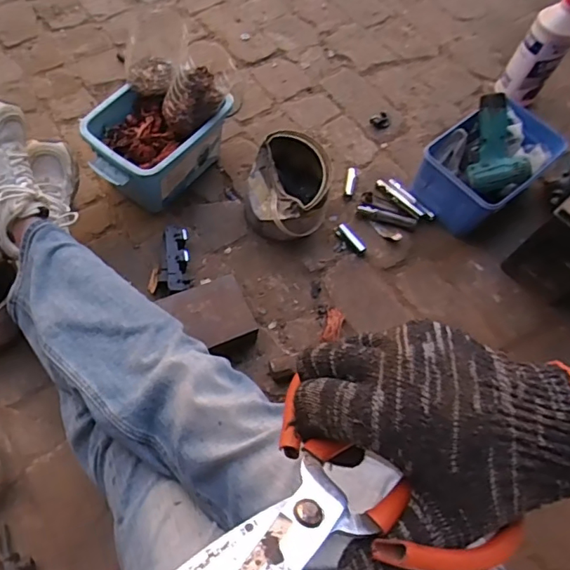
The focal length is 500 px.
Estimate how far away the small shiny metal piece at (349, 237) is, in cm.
96.8
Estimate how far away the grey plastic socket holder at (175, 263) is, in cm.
93.2
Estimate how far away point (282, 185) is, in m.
0.864
